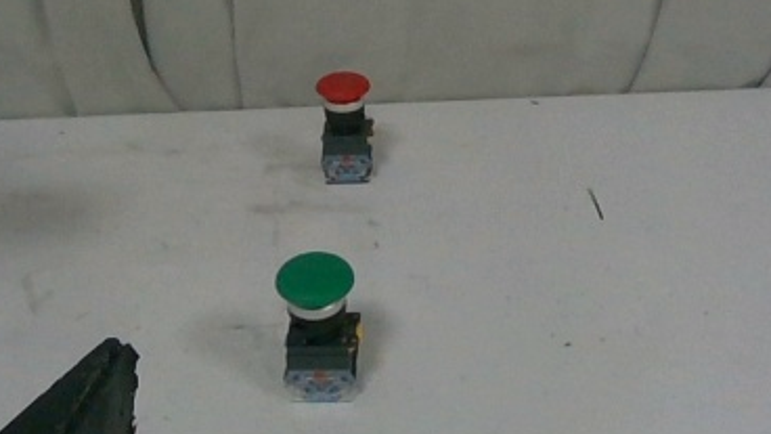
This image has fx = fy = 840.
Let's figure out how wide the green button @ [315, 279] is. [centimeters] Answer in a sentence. Side to side, the width of the green button @ [315, 279] is about 3.6 centimeters.
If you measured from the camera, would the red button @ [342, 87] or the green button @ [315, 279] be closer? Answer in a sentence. Between the red button @ [342, 87] and the green button @ [315, 279], the lens is nearest to the green button.
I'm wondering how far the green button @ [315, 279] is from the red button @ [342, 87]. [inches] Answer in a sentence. The real-world distance between the red button @ [342, 87] and the green button @ [315, 279] is approximately 8.3 inches.
